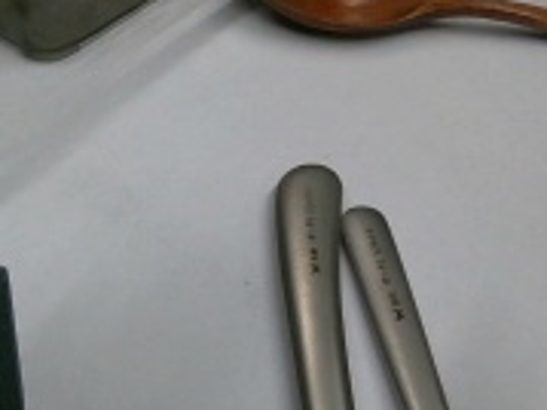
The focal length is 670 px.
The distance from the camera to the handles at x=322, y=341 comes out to 0.148 meters.
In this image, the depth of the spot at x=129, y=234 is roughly 0.173 meters.
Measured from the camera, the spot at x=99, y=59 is 0.221 meters away.
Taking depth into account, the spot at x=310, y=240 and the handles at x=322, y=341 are 0.029 meters apart.
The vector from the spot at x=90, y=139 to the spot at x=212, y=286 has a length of 0.063 meters.
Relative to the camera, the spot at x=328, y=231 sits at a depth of 0.170 meters.
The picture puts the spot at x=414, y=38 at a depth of 0.242 meters.
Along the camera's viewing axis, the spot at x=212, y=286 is 0.163 meters out.
